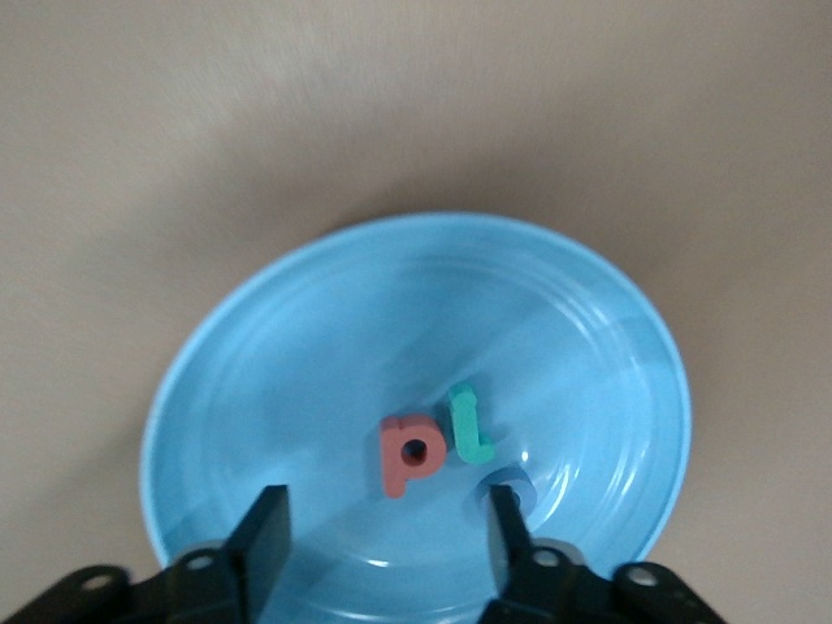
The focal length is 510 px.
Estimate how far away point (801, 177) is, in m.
0.20
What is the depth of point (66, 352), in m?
0.17
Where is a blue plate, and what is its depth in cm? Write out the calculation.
Position in the image: (248, 364)
Opposite edges: (148, 418), (689, 418)
Apparent span = 689 - 148 = 541 px
Real span ~ 18.6 cm
Depth = focal length * real span / apparent span = 510 * 18.6 / 541 = 17.5 cm
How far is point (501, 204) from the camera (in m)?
0.18
